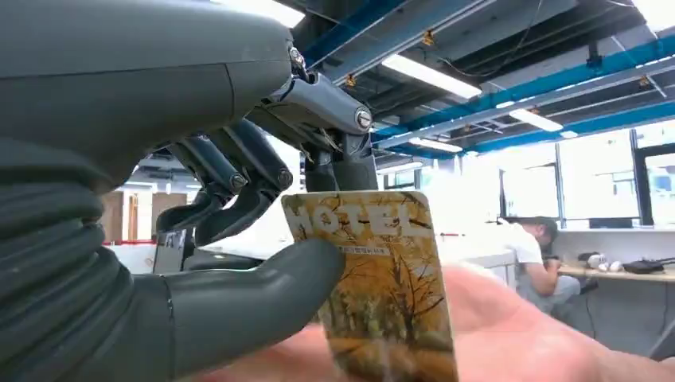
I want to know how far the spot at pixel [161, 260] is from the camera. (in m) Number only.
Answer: 1.252
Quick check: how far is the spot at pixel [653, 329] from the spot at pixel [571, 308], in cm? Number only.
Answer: 32.5
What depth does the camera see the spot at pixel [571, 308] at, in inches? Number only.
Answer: 70.7
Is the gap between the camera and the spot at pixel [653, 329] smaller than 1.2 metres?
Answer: nope
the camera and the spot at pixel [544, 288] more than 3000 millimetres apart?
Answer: nope
